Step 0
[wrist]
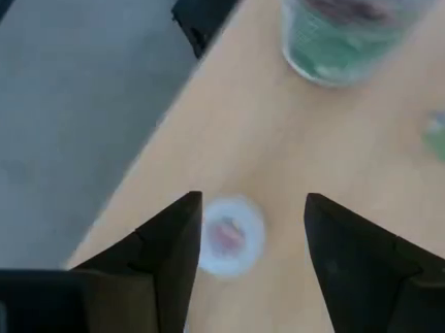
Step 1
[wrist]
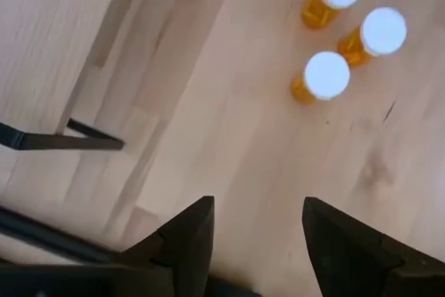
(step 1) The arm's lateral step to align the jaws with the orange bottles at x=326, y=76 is 8 cm to the right.
